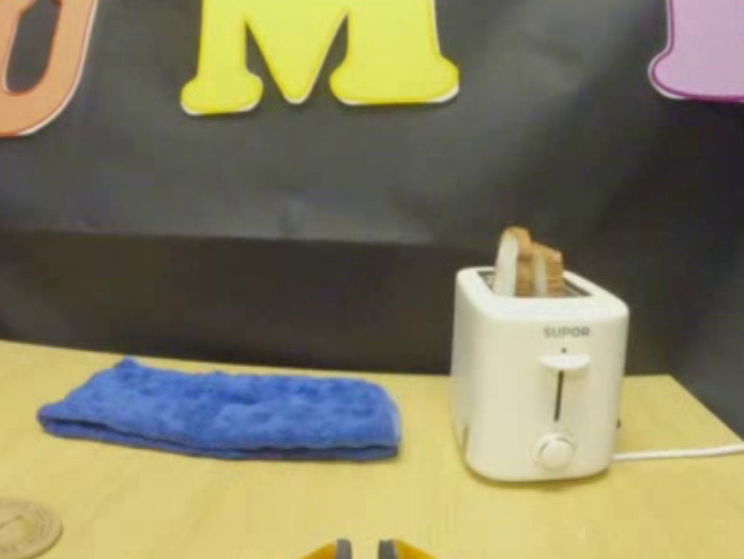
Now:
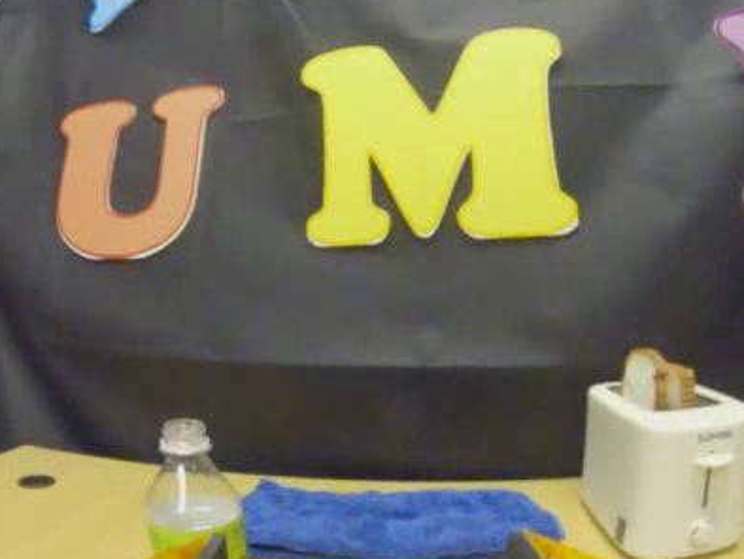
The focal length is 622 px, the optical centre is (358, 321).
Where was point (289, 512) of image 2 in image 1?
[130, 390]
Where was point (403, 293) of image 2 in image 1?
[272, 162]
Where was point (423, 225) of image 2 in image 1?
[295, 91]
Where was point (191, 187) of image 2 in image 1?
[79, 62]
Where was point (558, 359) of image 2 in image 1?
[430, 238]
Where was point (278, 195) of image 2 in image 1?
[160, 67]
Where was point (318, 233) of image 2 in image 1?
[191, 101]
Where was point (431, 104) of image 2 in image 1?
out of view
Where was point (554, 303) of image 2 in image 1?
[430, 176]
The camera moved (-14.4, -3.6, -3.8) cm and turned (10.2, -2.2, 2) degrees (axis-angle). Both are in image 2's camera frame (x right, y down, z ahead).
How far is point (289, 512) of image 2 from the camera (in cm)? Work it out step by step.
In image 1: (130, 390)
Lens distortion: too large to triangulate
Depth by eye ≈ 68.3 cm
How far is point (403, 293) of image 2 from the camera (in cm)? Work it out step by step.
In image 1: (272, 162)
Lens distortion: too large to triangulate
Depth by eye ≈ 81.5 cm
